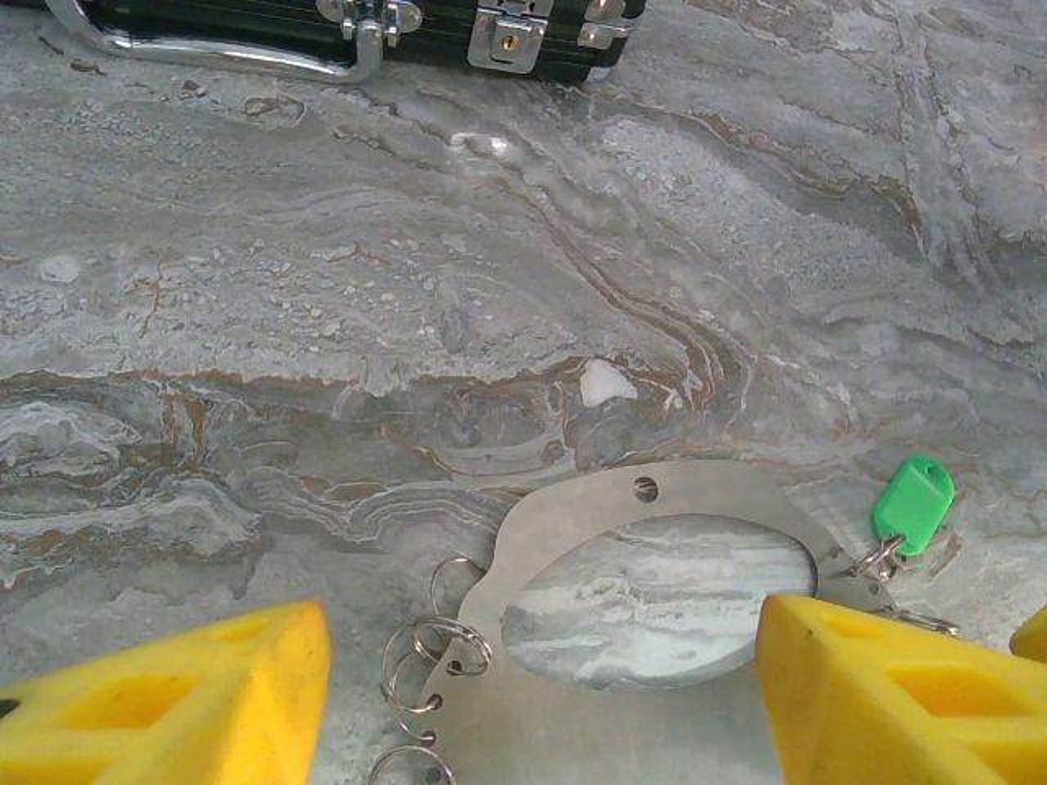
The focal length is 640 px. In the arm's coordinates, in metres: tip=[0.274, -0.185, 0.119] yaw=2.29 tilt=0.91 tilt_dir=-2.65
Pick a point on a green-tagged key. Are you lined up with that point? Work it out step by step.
Green-tagged key: at (912, 499)
Going straight down, the gripper lands at: (439, 661)
Error right in the image: about 0.176 m
Error up in the image: about 0.058 m
Image right, in the arm's axes = (cos(yaw), sin(yaw)) = (cos(2.29), sin(2.29)) = (-0.659, 0.752)
Image up, in the arm's axes = (-sin(yaw), cos(yaw)) = (-0.752, -0.659)
Move = error right * image right + error up * image up = 0.176 * (-0.659, 0.752) + 0.058 * (-0.752, -0.659) = (-0.160, 0.094) m
Target = tip + move = (0.274, -0.185) + (-0.160, 0.094) = (0.114, -0.091) m
Length of the move = sqrt((-0.160)^2 + 0.094^2) = 0.186 m
Lined up (within 0.02 m)? 0.186 >= 0.02, so no
